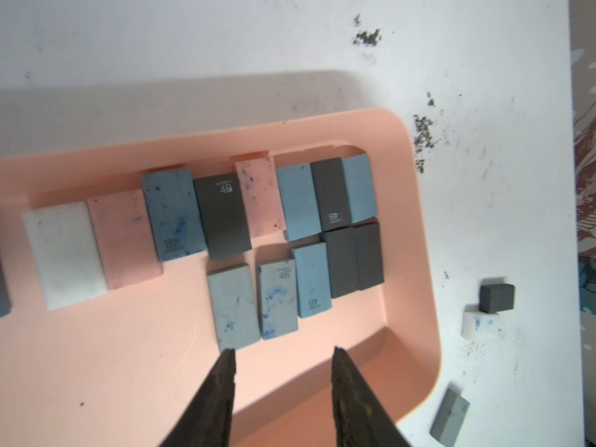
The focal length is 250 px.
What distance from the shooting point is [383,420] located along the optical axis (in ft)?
0.214

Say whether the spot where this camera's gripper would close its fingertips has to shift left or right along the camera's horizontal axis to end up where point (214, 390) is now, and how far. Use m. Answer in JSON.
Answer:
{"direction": "left", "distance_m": 0.018}

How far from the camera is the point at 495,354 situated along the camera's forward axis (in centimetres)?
29.5

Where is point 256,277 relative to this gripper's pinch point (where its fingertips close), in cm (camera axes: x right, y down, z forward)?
(-2.0, -1.7, 6.1)

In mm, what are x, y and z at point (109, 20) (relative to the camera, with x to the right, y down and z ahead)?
(-99, -99, 123)

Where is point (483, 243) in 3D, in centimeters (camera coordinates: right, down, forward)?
(19.2, 1.9, 27.6)

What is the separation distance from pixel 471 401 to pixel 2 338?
38.2 cm

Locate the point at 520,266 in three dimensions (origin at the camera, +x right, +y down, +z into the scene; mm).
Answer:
(256, 46, 309)

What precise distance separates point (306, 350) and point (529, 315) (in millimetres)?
307

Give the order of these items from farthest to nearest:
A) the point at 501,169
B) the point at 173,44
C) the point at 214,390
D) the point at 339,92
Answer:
1. the point at 501,169
2. the point at 339,92
3. the point at 173,44
4. the point at 214,390

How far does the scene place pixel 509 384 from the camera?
31.1 centimetres

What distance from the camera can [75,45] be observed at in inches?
4.61

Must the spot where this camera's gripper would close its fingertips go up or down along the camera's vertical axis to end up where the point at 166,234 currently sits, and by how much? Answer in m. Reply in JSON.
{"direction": "up", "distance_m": 0.043}

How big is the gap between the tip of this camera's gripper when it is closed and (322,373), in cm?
11.2

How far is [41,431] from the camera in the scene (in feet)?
0.384

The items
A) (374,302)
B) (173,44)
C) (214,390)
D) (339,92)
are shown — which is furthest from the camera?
(374,302)

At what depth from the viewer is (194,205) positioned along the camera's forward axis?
135 millimetres

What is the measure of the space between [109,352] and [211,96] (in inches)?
5.71

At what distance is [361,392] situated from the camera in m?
0.074

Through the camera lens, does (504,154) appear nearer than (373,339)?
No

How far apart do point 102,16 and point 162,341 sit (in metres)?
0.166

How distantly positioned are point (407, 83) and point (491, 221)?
16.8 centimetres

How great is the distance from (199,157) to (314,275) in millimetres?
100

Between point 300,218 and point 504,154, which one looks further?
point 504,154

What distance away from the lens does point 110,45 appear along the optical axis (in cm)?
12.4

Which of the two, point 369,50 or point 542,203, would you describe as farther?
point 542,203

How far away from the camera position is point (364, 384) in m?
0.079
